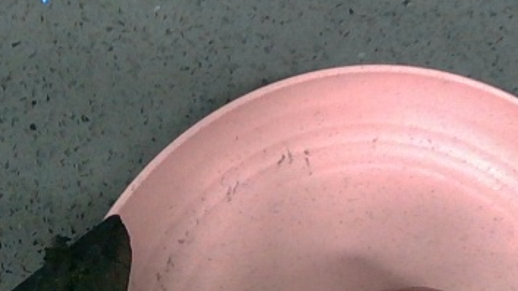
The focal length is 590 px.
[request] Along the line the hand is pointing, how far ahead of the fingertips does the plate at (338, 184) lie?
[A] 21.5 centimeters
[B] 10.2 centimeters
[reply] B
